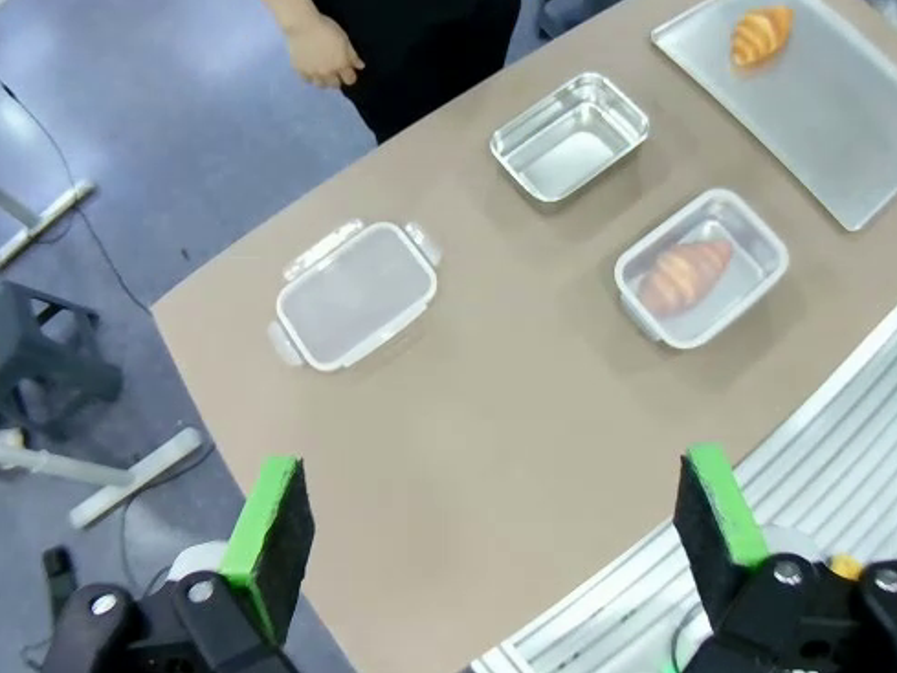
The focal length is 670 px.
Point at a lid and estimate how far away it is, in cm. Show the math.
Position in the image: (367, 281)
Opposite edges: (289, 338), (424, 240)
Span in pixels = √((424 - 289)² + (338 - 240)²) = 167 px
Actual span ≈ 20.5 cm
Distance = focal length · actual span / span in pixels = 670 · 20.5 / 167 = 82.2 cm
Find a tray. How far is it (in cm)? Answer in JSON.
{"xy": [831, 107], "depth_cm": 86.4}
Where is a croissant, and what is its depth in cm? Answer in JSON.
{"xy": [762, 33], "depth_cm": 86.6}
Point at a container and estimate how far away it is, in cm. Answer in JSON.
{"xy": [718, 213], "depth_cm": 78.2}
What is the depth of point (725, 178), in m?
0.833
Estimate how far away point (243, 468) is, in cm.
73.3
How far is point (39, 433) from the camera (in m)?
1.619
